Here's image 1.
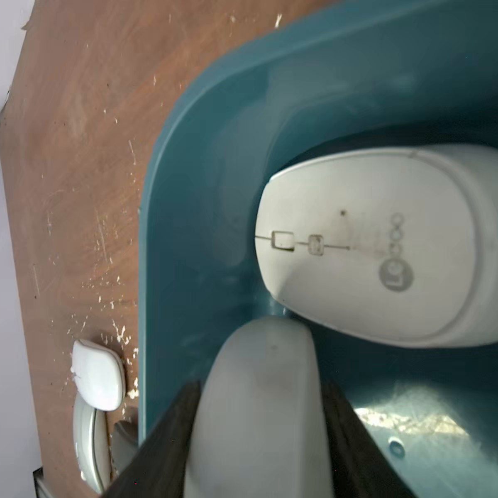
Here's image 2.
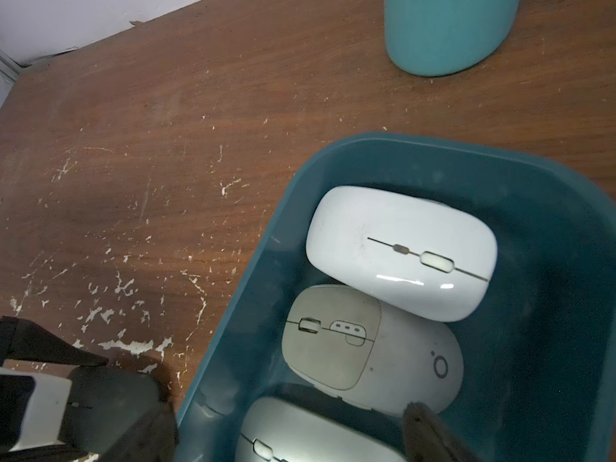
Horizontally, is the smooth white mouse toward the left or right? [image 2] right
